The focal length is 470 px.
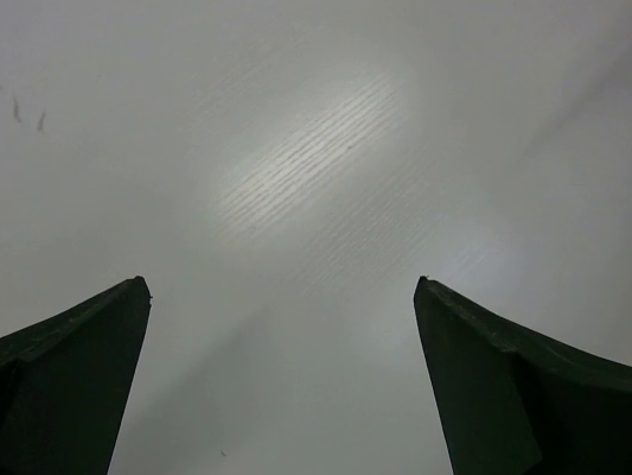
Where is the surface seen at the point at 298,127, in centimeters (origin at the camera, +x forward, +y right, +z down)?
(35.0, -1.4, -8.3)

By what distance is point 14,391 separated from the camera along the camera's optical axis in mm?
79

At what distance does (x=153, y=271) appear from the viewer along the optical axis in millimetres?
320

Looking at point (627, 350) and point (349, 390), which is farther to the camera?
point (627, 350)

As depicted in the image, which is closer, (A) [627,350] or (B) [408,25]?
(B) [408,25]

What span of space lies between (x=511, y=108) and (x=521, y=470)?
0.374 meters

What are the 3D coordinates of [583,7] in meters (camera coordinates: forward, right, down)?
(0.422, 0.242, -0.208)

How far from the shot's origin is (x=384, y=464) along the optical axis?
35.6 cm

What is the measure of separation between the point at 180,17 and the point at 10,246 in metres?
0.198

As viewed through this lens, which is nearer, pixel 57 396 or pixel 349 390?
pixel 57 396

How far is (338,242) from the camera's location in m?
0.354

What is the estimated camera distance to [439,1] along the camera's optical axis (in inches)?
15.17

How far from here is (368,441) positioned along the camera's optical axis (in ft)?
1.161

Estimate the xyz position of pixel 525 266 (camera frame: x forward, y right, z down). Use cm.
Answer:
(39.5, 17.6, 2.4)

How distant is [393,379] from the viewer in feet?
1.184

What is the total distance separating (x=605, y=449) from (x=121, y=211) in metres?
0.311

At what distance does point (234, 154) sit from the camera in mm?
337

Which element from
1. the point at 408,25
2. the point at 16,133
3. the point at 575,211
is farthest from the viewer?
the point at 575,211

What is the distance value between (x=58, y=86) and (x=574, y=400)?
0.346 meters

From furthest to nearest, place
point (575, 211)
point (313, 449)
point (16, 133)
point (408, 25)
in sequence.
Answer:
point (575, 211)
point (408, 25)
point (313, 449)
point (16, 133)

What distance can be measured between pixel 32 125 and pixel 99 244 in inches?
3.58

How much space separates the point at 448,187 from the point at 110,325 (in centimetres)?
31.3

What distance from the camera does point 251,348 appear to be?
335mm
